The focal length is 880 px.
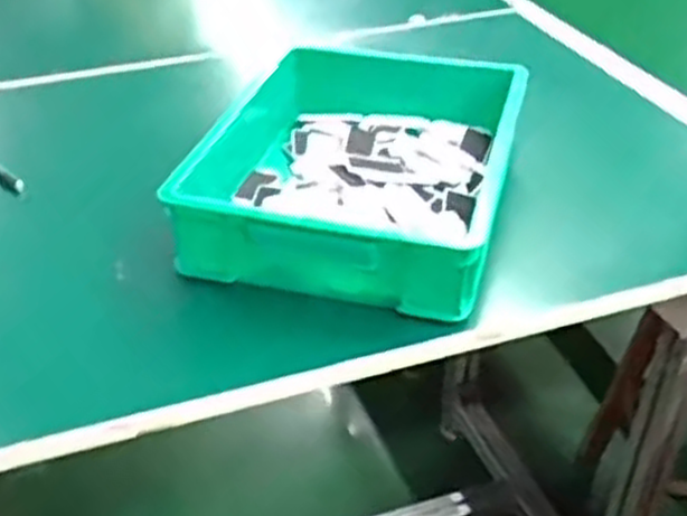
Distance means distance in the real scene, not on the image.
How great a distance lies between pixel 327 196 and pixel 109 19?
137.8cm

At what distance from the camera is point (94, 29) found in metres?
2.026

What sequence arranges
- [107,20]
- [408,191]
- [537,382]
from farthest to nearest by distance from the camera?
[107,20], [537,382], [408,191]

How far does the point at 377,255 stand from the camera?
0.668 metres

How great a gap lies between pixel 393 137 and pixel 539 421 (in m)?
0.893

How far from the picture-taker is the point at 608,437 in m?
1.578

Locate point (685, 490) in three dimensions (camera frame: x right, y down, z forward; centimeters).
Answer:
(47.6, 32.5, 123.2)

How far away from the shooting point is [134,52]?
2.000 metres

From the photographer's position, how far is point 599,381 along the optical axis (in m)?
1.622

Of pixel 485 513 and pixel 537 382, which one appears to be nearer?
pixel 485 513

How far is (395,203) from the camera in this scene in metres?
0.773

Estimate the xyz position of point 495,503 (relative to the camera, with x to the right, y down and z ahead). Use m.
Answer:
(0.222, 0.360, 1.287)

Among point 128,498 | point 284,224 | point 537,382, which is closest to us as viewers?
point 284,224

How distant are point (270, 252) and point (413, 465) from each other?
0.896m

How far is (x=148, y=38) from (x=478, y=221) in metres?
1.423

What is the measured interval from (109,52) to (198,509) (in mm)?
1115

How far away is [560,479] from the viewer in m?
1.598

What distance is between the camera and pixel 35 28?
7.018ft

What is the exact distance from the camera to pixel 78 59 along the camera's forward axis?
2118 mm

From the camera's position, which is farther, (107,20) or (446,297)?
(107,20)

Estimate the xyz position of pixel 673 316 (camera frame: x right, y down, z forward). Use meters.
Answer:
(0.314, 0.056, 0.847)

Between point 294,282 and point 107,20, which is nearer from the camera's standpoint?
point 294,282

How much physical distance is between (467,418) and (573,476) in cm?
30.1
